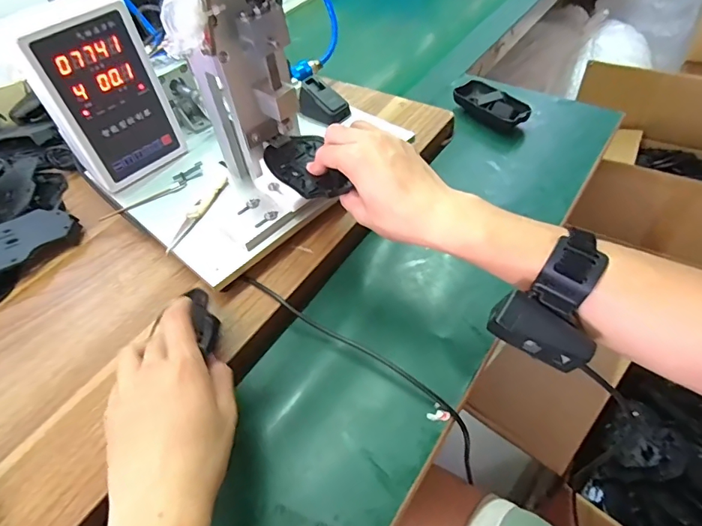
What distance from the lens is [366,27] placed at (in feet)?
4.009

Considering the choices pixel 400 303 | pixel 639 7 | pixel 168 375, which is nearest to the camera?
pixel 168 375

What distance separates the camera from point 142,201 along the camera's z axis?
513 mm

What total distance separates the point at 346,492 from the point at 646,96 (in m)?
1.175

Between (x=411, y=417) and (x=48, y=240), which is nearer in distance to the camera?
(x=411, y=417)

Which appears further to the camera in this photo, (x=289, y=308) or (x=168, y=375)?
(x=289, y=308)

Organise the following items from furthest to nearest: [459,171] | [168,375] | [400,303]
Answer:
[459,171] → [400,303] → [168,375]

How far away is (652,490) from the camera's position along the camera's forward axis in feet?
2.104

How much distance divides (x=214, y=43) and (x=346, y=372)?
310 mm

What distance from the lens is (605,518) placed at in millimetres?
617

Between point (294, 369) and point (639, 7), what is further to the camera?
point (639, 7)

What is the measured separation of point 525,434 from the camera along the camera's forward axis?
70.3cm

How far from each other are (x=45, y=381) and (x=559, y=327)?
427 mm

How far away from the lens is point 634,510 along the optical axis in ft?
2.099

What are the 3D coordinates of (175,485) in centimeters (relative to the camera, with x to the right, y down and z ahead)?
(-10.2, 12.9, 26.2)

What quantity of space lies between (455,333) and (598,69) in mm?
940

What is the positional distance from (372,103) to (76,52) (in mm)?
366

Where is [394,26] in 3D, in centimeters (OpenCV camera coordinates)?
(12.0, -64.7, 123.7)

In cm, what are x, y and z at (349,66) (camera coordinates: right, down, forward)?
(-0.3, -54.2, 124.4)

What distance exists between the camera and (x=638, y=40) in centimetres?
130.7

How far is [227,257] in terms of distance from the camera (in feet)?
1.457

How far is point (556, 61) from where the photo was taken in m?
1.276

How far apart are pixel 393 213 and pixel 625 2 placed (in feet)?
5.671
